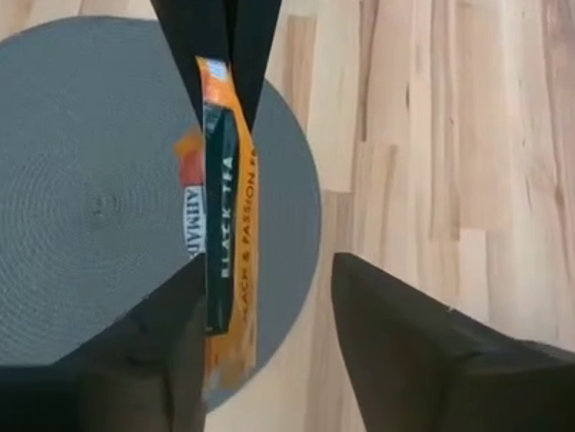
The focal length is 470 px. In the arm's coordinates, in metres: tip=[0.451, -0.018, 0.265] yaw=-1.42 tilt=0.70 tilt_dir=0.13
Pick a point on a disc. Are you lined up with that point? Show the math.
Disc: pixel (12, 205)
Where the gripper would land if it went straight down: (241, 332)
Error right in the picture ≈ -0.193 m
Error up in the picture ≈ 0.101 m
Picture right, in the arm's axes = (cos(yaw), sin(yaw)) = (cos(-1.42), sin(-1.42)) = (0.150, -0.989)
Picture up, in the arm's axes = (-sin(yaw), cos(yaw)) = (0.989, 0.150)
Move = error right · picture right + error up · picture up = -0.193 · (0.150, -0.989) + 0.101 · (0.989, 0.150) = (0.071, 0.206) m
New position = tip + move = (0.451, -0.018) + (0.071, 0.206) = (0.522, 0.188) m
Length of the move = √(0.071² + 0.206²) = 0.218 m
Lined up (within 0.02 m)? 0.218 ≥ 0.02, so no
